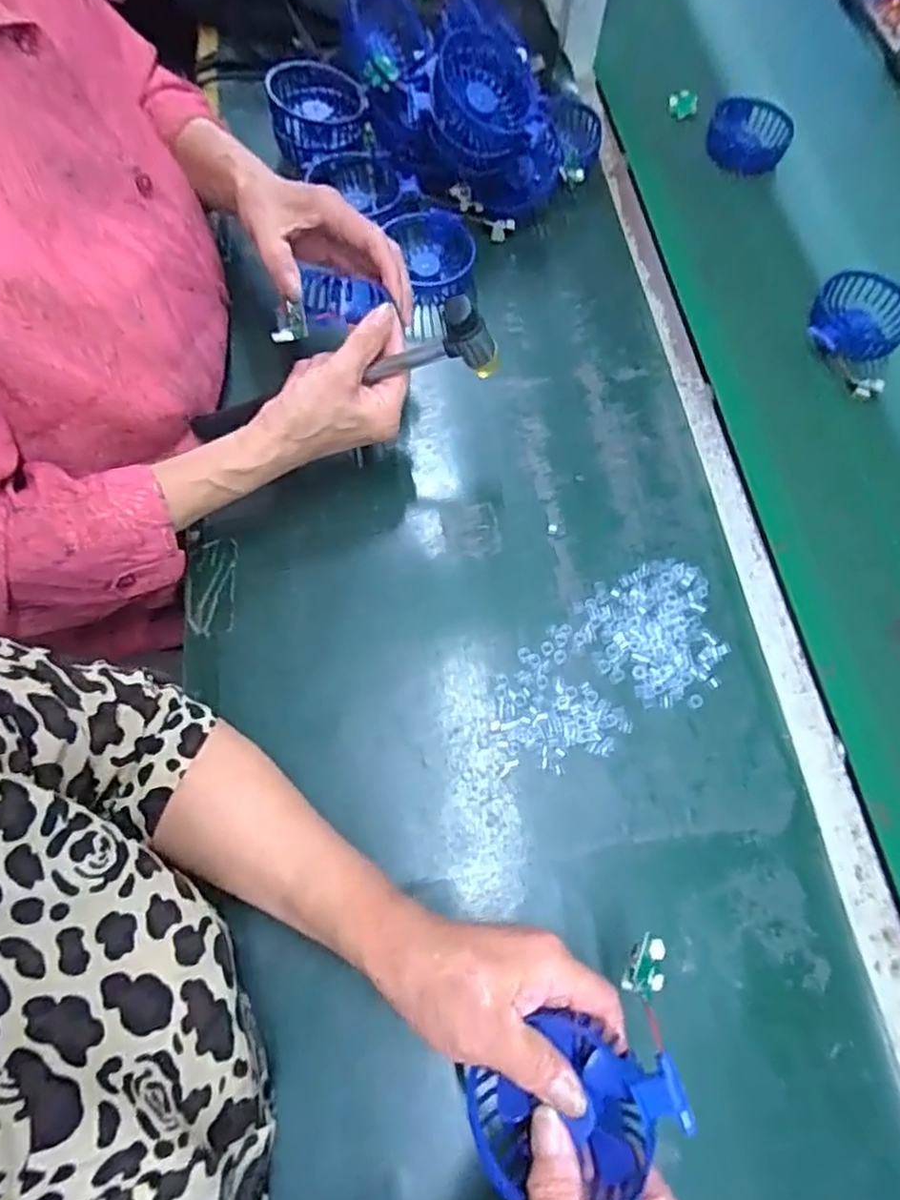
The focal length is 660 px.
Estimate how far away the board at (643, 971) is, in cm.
34.4
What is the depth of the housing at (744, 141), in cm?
73.6
